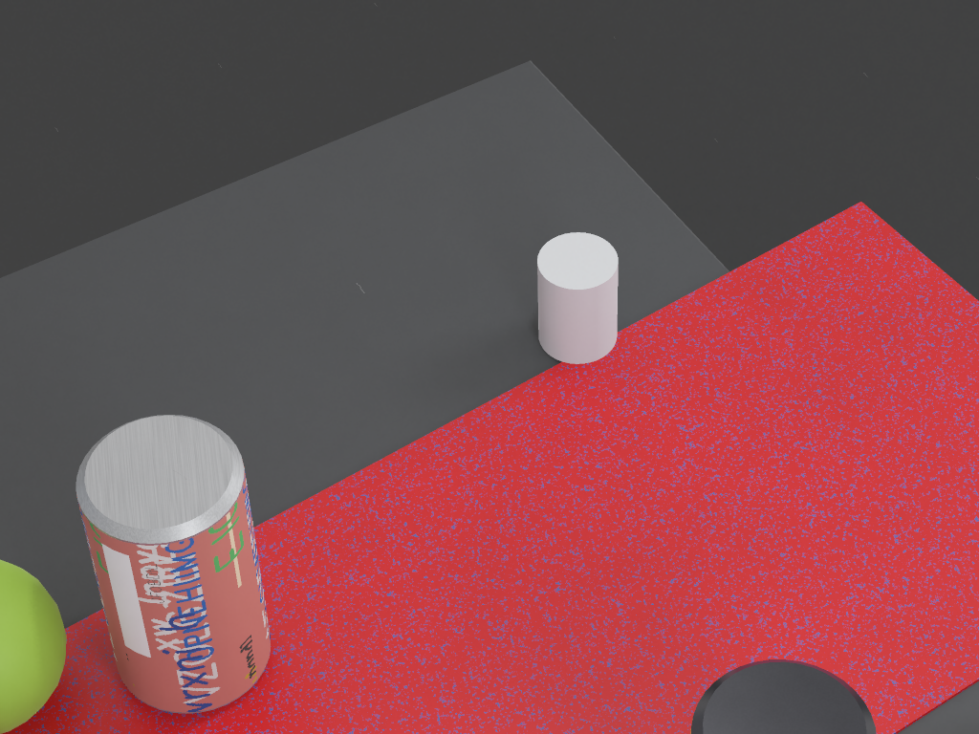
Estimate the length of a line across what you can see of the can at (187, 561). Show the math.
Physical span ≈ 6.5 cm
Edges: (96, 580), (256, 548)
Span in pixels = sqrt((256 - 96)^2 + (580 - 548)^2) = 163 px
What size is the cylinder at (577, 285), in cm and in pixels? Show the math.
Physical span ≈ 6.2 cm
Edges: (577, 232), (577, 363)
Span in pixels = 363 - 232 = 131 px
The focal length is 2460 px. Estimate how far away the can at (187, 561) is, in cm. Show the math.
Depth = focal length * physical span / span in pixels = 2460 * 6.5 / 163 = 98.1 cm
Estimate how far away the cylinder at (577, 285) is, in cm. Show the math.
Depth = focal length * physical span / span in pixels = 2460 * 6.2 / 131 = 116.4 cm
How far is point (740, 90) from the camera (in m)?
2.71
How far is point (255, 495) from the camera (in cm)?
111.2
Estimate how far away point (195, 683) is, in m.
1.01
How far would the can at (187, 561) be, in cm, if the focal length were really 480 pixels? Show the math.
Depth = focal length * physical span / span in pixels = 480 * 6.5 / 163 = 19.1 cm
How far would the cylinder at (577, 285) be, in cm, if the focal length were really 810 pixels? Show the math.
Depth = focal length * physical span / span in pixels = 810 * 6.2 / 131 = 38.3 cm
